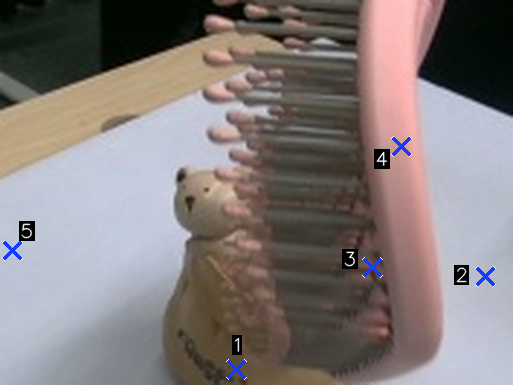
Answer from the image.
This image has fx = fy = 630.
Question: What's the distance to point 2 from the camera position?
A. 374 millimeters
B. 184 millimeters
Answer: A

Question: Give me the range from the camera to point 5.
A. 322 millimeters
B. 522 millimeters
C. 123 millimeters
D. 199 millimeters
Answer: A

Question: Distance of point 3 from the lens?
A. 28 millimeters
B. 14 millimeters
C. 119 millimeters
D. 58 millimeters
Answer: C

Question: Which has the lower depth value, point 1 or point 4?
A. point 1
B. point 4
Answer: B

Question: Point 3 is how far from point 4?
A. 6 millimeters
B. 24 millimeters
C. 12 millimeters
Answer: B

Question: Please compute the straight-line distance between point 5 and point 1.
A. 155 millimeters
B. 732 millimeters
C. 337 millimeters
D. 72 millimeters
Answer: A

